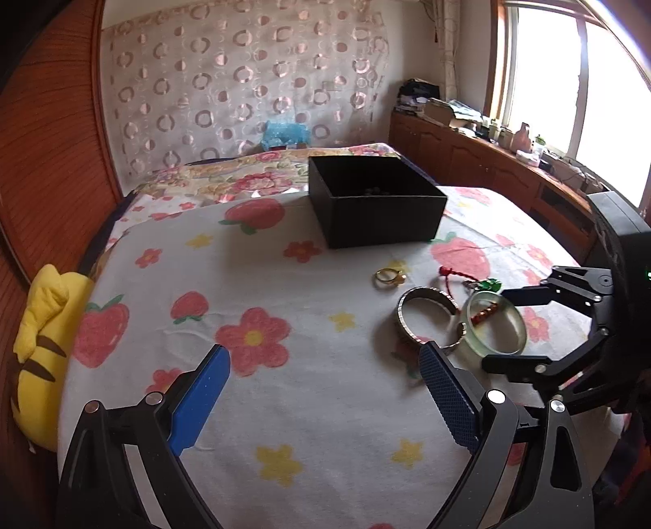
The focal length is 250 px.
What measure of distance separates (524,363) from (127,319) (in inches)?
12.20

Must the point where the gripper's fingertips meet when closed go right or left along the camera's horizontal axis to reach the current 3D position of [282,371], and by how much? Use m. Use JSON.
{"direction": "left", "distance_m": 0.027}

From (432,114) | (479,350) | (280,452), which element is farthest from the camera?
(432,114)

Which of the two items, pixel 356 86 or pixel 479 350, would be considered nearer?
pixel 479 350

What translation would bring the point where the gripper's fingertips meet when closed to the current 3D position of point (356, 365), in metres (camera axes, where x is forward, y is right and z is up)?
(0.025, 0.020, -0.023)

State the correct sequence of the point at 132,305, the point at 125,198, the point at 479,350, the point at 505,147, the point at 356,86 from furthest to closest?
1. the point at 356,86
2. the point at 505,147
3. the point at 125,198
4. the point at 132,305
5. the point at 479,350

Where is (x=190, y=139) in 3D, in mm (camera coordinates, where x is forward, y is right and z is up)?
(1515, -1038, 1061)

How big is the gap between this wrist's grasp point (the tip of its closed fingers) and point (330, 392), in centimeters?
3.7

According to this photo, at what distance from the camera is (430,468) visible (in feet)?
0.337

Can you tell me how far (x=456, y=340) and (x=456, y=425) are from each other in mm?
116

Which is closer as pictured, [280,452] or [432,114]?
[280,452]

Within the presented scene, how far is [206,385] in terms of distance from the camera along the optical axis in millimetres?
83

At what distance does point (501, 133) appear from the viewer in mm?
1203

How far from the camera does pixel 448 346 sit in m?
0.156

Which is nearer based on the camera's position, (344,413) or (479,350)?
(344,413)

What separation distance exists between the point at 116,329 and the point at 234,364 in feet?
0.400

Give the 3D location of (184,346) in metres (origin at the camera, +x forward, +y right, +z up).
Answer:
(0.156, -0.102, -0.051)

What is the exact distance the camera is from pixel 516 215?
34.4 cm

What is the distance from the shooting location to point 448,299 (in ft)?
0.620

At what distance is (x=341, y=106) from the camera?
1.696m

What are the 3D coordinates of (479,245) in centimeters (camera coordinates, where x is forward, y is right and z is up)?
(26.3, 19.0, 3.8)

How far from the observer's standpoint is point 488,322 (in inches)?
7.10

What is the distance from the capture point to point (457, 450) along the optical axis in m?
0.109

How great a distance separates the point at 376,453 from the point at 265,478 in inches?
2.50

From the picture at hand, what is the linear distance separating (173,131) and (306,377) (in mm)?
2073

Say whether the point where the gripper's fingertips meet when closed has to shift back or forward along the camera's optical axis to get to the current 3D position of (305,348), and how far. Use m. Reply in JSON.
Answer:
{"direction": "forward", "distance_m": 0.033}

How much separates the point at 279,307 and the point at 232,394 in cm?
7.5
